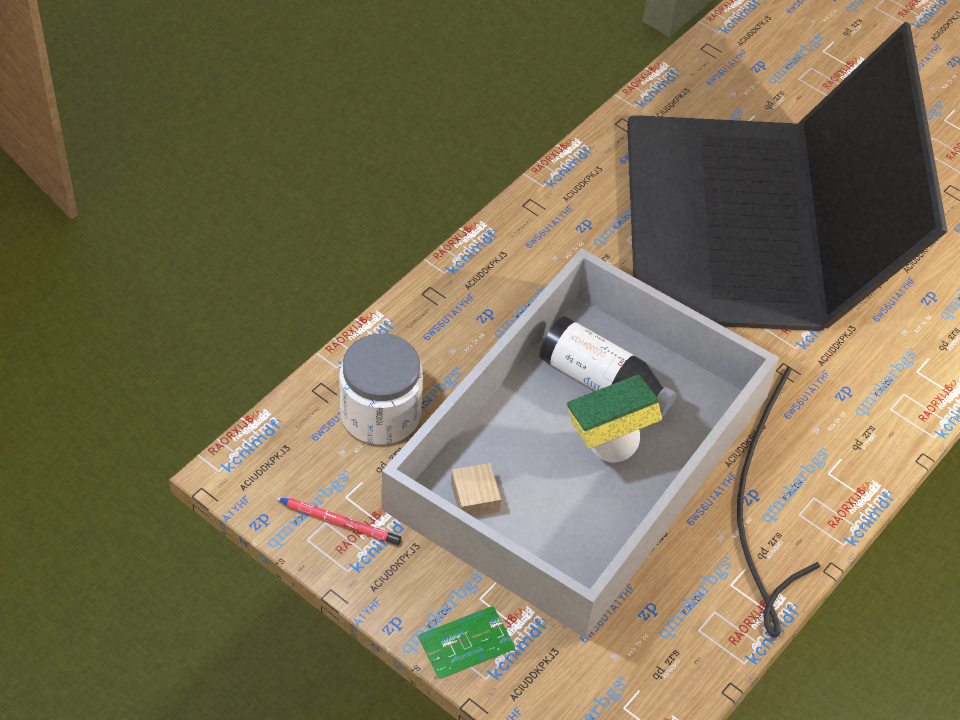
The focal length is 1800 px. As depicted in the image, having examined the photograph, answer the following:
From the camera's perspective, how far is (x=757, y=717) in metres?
2.537

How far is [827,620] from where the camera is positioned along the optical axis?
2636 millimetres

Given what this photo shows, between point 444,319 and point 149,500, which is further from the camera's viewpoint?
point 149,500

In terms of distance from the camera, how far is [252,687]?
2.525 metres

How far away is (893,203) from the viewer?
204.5 centimetres

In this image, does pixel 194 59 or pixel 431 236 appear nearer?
pixel 431 236

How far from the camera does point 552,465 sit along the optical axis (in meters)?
1.963

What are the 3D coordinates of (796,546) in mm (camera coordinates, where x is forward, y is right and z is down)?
(1920, 337, 199)

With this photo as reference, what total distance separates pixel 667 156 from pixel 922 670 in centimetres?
88.3

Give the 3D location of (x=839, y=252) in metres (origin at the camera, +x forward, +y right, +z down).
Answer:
(2.108, 0.421, -0.126)

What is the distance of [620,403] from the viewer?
1902 millimetres

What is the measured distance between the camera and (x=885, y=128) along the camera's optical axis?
83.03 inches

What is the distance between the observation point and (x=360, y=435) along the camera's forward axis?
6.430 ft

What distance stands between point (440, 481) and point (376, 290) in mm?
1060

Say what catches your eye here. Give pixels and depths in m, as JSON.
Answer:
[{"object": "pen", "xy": [341, 520], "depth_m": 1.899}, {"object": "sponge", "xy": [614, 411], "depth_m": 1.893}]

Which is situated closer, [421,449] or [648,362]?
[421,449]

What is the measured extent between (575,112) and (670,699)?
1633 mm

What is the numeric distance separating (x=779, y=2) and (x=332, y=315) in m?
0.909
